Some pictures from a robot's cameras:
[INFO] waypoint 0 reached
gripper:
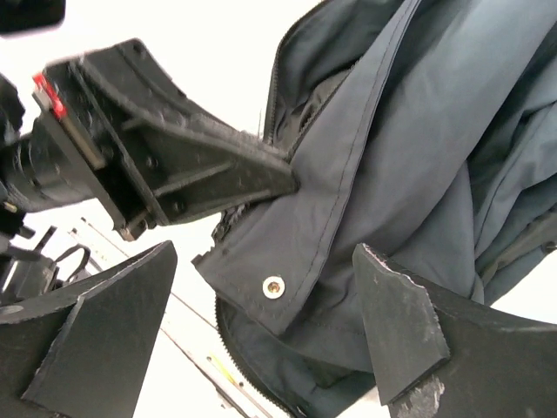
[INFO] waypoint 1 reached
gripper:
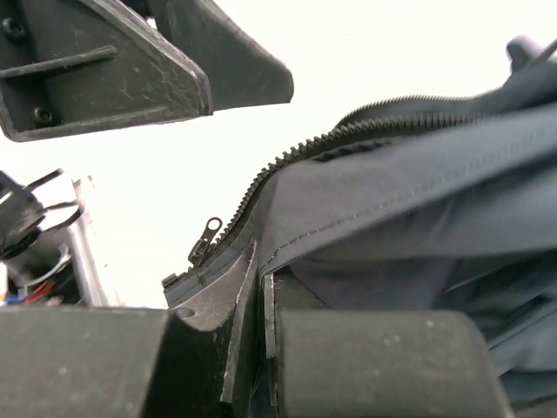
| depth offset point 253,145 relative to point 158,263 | 184 mm |
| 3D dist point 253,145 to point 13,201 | 371 mm |
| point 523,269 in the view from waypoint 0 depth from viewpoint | 232 mm |
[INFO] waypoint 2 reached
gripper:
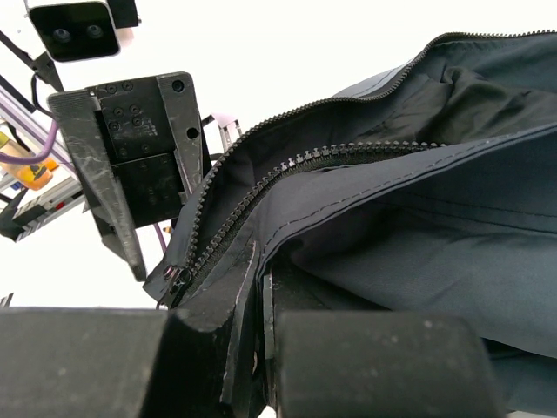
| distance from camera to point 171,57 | 679 mm |
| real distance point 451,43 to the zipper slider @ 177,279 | 315 mm |
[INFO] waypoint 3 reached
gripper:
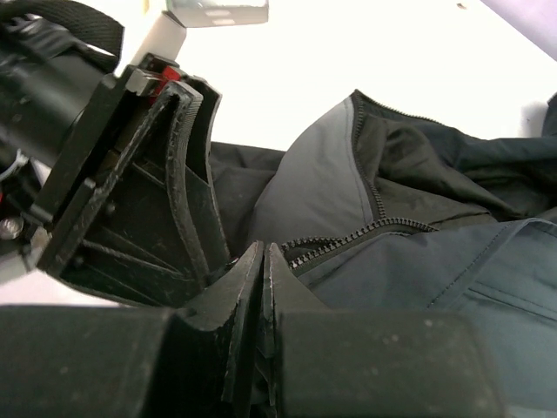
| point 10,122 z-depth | 147 mm |
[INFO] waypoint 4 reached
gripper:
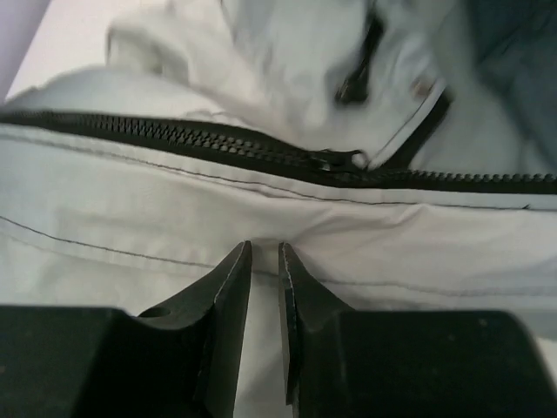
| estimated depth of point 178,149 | 192 mm |
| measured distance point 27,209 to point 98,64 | 295 mm |
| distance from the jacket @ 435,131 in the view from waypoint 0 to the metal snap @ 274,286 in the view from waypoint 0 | 110 mm |
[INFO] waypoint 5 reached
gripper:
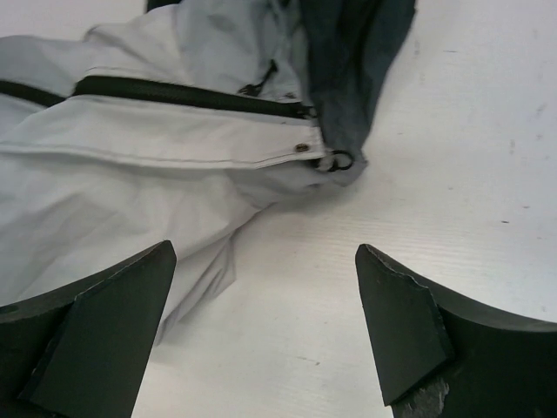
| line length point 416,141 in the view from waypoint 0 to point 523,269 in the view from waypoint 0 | 140 mm |
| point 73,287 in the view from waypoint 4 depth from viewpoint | 219 mm |
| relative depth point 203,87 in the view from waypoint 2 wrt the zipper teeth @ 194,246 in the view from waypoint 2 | 551 mm |
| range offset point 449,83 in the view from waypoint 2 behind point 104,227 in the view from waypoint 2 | 63 mm |
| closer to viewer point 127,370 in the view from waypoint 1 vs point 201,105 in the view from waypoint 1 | point 127,370 in the view from waypoint 1 |
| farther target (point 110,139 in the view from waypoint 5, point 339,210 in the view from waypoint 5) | point 339,210 in the view from waypoint 5 |
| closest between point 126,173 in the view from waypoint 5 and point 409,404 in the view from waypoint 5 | point 409,404 in the view from waypoint 5 |
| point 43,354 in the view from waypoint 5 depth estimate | 71 mm |
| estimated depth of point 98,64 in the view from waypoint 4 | 433 mm |
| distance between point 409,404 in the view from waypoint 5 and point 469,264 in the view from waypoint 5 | 231 mm |
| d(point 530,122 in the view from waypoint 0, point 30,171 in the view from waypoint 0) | 299 mm |
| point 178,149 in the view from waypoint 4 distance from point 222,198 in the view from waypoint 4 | 39 mm |
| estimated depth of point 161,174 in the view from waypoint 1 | 629 mm |
